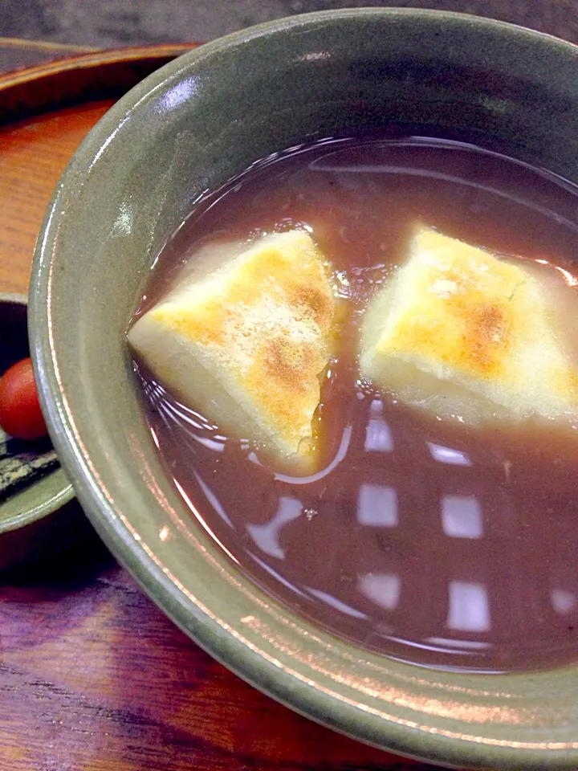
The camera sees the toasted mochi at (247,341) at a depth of 7.7 inches.
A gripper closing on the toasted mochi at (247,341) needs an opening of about 1.5 inches.
